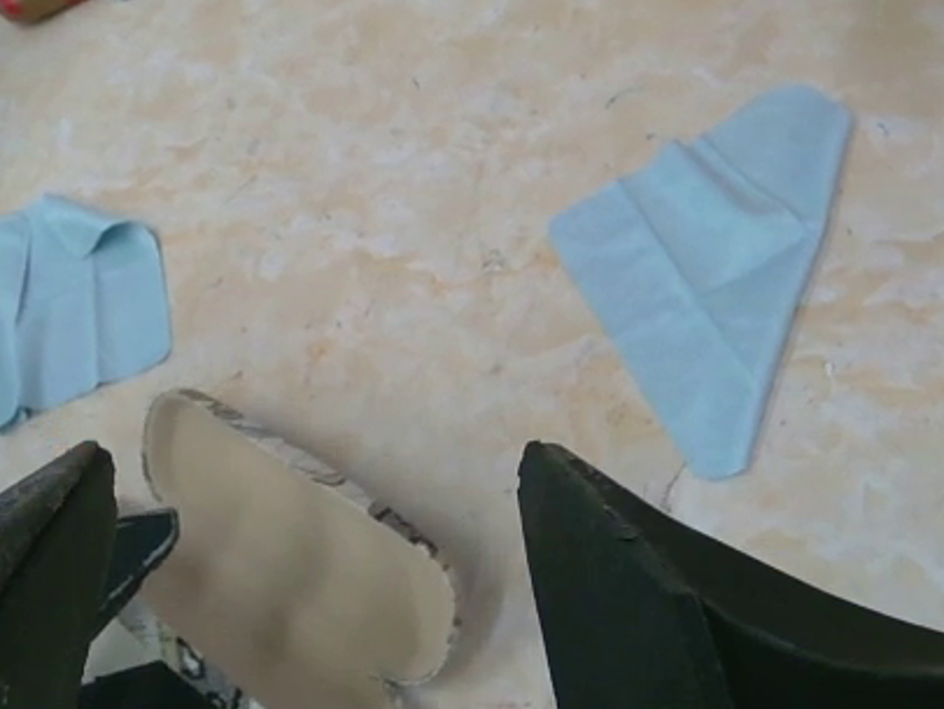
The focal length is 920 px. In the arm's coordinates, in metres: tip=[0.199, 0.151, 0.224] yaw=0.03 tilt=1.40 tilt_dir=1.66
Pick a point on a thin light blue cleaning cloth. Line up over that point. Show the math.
Thin light blue cleaning cloth: at (78, 297)
Spot straight below the gripper: (536, 667)
Offset right in the image ≈ -0.217 m
Offset up in the image ≈ 0.197 m
Image right, in the arm's axes = (cos(yaw), sin(yaw)) = (cos(0.03), sin(0.03)) = (1.000, 0.030)
Image up, in the arm's axes = (-sin(yaw), cos(yaw)) = (-0.030, 1.000)
Move = offset right × image right + offset up × image up = -0.217 × (1.000, 0.030) + 0.197 × (-0.030, 1.000) = (-0.223, 0.190) m
Goal = tip + move = (0.199, 0.151) + (-0.223, 0.190) = (-0.024, 0.341) m
Distance to move = √((-0.223)² + 0.190²) = 0.293 m
Lined up before moving (within 0.02 m)? 0.293 ≥ 0.02, so no
